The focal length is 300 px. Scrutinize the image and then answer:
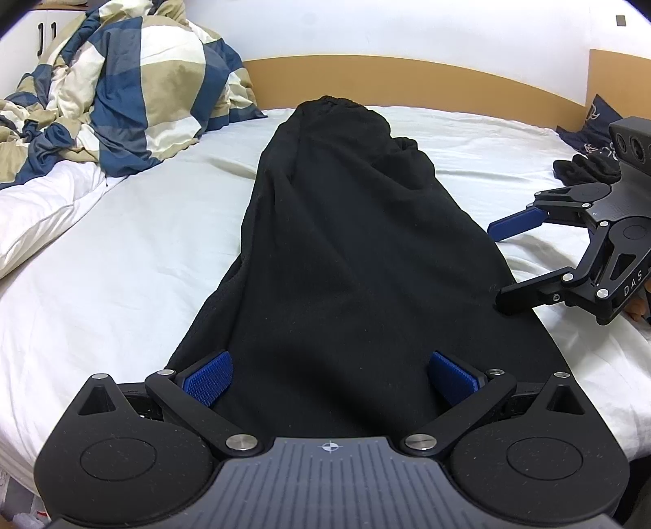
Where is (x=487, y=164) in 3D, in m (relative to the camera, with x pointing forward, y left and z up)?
(0.467, -0.290, 0.210)

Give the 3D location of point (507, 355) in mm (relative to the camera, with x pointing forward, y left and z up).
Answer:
(142, -99, -42)

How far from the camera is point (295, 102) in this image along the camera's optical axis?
1010mm

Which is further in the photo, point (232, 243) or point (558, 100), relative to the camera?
point (558, 100)

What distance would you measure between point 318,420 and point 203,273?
0.149 metres

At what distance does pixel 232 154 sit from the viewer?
528 mm

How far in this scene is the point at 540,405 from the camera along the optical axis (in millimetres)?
63

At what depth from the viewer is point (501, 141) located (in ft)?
2.207

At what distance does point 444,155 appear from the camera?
49.4cm

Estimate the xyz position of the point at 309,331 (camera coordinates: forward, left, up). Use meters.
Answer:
(0.147, 0.010, -0.026)

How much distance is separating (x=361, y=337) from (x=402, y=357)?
23mm

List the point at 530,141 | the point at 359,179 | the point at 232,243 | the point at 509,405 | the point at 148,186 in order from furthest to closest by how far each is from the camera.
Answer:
the point at 530,141, the point at 148,186, the point at 359,179, the point at 232,243, the point at 509,405

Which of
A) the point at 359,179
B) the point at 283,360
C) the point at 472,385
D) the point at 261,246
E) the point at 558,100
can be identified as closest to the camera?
the point at 472,385

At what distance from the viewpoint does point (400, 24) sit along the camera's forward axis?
0.810 metres

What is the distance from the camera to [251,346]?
145mm

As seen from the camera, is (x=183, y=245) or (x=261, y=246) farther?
(x=183, y=245)

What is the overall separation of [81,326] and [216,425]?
0.599 ft

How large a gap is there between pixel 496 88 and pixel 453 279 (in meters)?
1.252

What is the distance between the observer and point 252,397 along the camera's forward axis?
122 mm

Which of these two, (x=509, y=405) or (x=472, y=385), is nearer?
(x=509, y=405)

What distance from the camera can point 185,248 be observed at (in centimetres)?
24.7

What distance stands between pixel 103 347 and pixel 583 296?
0.947 feet

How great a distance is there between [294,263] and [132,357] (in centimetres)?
11.7
